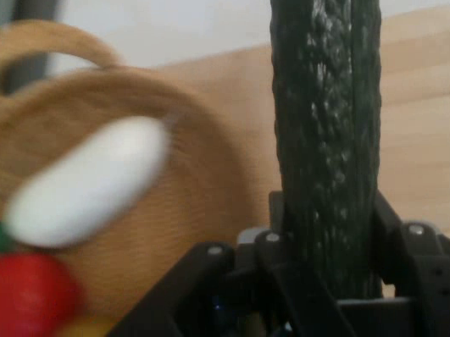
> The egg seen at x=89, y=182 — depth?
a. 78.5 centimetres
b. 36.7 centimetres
b.
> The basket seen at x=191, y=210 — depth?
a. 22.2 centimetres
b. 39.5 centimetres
b.
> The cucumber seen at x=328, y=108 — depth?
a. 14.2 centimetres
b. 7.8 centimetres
a.
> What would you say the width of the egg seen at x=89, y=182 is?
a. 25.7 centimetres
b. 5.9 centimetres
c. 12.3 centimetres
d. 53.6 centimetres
b.
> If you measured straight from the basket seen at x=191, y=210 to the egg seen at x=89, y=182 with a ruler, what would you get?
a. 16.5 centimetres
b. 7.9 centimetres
b.
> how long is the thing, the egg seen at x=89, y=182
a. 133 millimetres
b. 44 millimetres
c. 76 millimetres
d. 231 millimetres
a.
